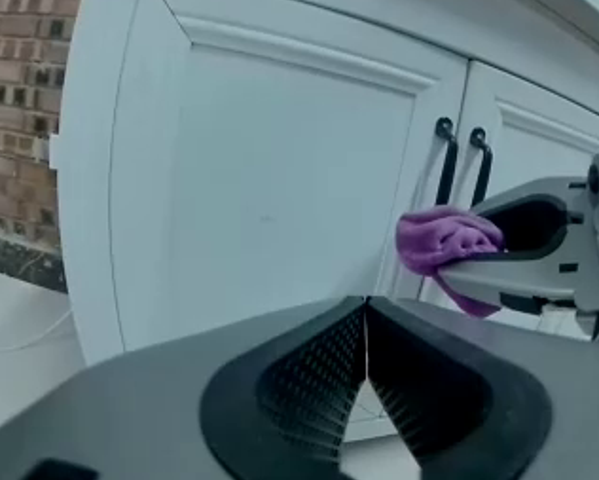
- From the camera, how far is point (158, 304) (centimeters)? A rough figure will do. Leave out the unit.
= 26
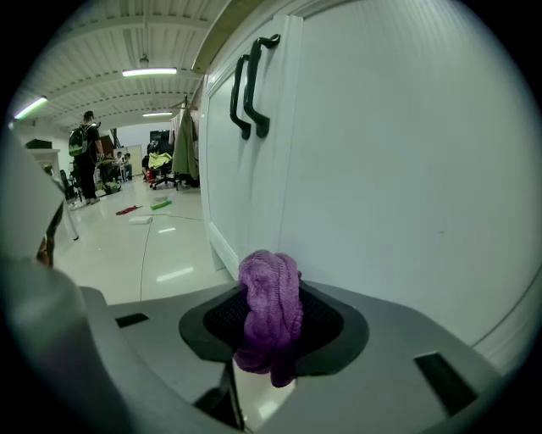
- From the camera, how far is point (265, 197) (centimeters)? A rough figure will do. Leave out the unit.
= 13
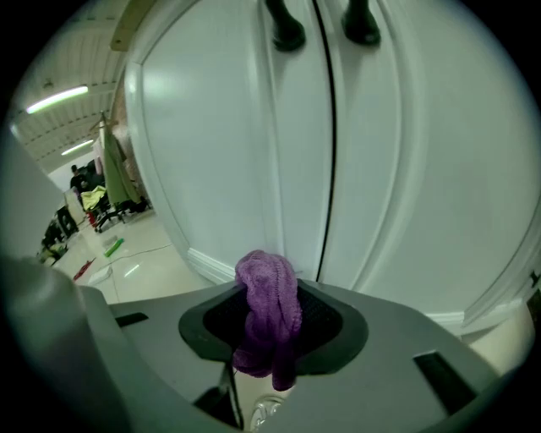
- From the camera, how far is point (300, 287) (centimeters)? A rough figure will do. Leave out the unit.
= 8
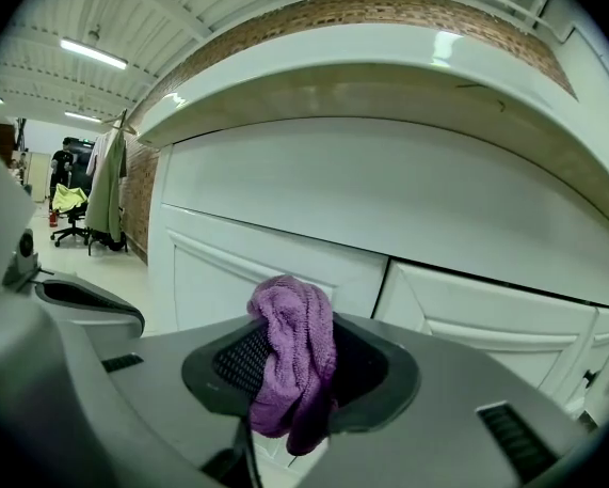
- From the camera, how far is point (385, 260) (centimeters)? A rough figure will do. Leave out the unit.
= 10
